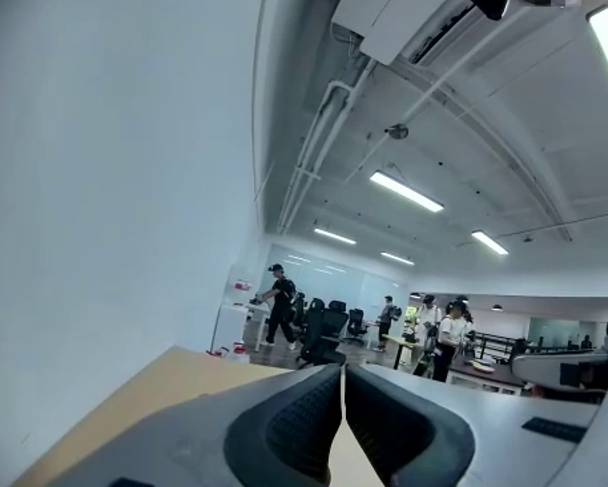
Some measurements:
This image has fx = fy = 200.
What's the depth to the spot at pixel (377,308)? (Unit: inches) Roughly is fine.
175
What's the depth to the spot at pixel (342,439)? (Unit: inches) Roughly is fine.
18
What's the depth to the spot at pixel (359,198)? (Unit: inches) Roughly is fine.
176
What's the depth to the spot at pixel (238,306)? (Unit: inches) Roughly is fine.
79
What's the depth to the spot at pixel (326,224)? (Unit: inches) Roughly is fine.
190
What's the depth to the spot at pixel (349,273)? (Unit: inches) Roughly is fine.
182
